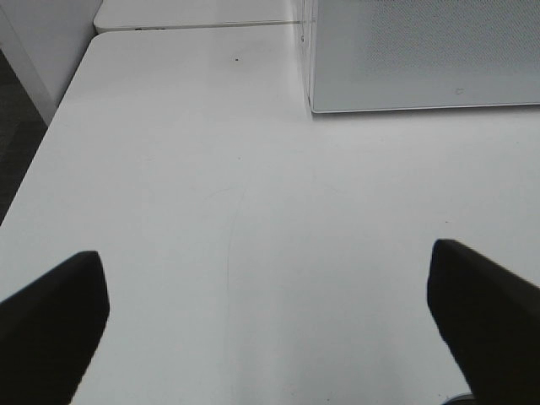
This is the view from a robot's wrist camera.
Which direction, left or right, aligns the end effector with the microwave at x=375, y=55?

right

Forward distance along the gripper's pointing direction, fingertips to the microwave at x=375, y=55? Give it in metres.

0.388 m

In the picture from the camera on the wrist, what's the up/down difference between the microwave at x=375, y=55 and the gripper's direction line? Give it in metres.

0.041 m up

